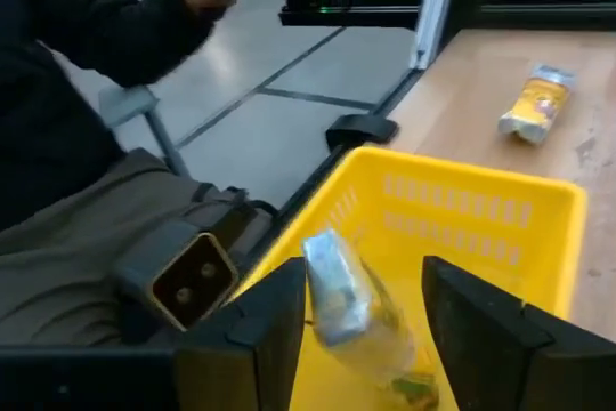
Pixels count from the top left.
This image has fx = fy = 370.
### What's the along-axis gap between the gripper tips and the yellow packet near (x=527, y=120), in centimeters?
17.1 cm

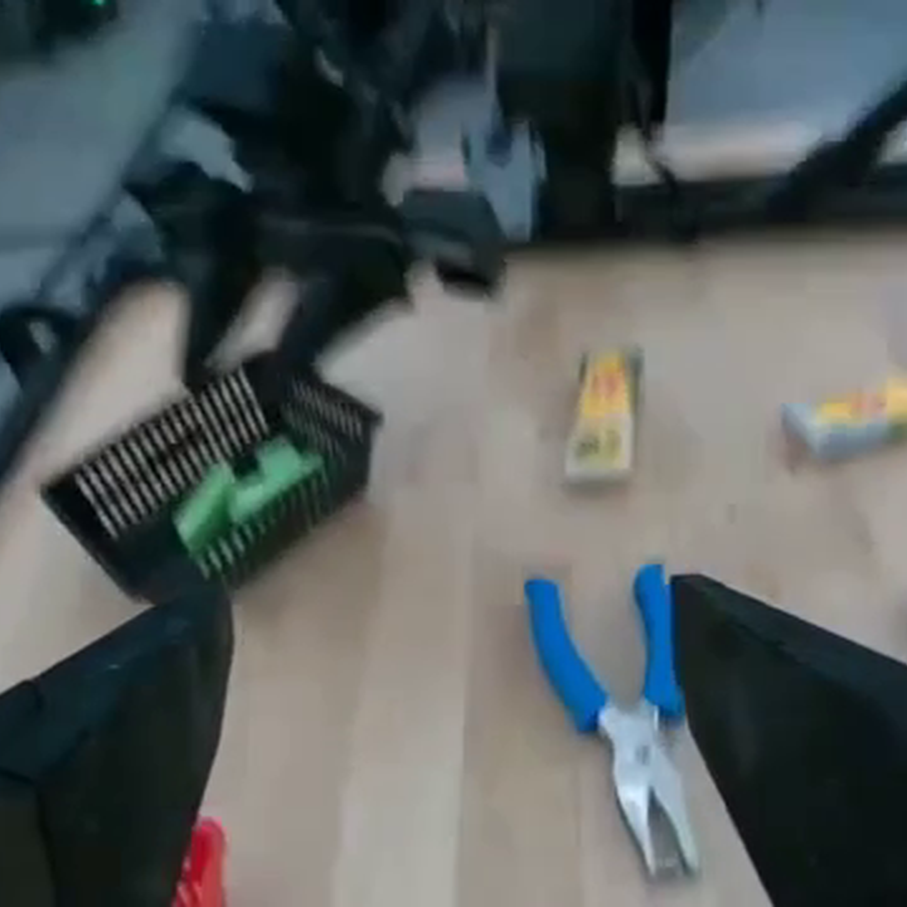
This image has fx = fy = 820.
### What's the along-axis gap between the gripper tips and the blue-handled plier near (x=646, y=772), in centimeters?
15.6 cm

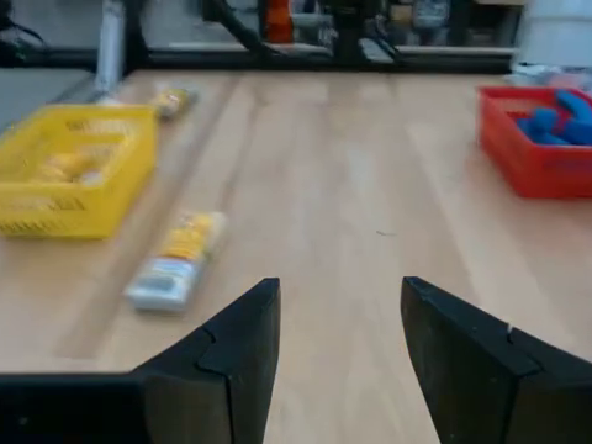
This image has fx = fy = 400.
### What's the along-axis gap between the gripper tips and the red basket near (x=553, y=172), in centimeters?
24.1 cm

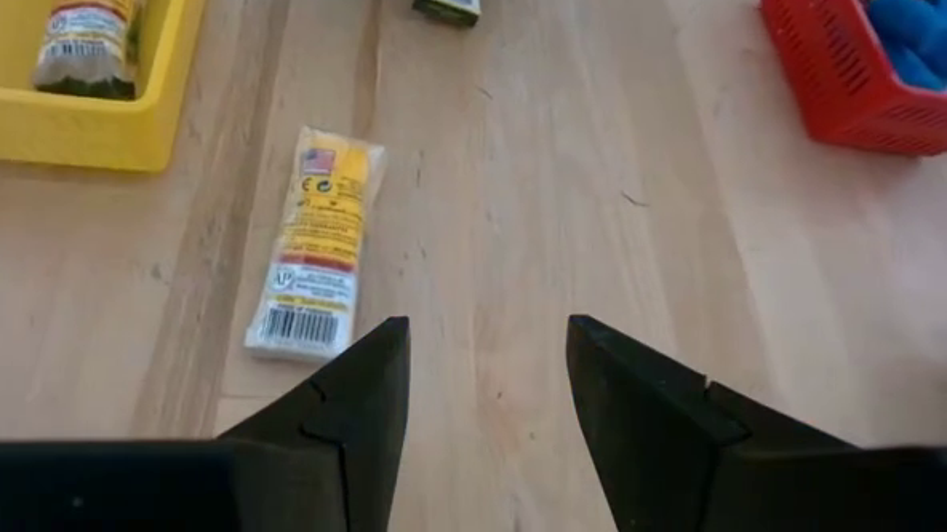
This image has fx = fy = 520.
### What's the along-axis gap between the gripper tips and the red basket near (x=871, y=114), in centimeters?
19.4 cm

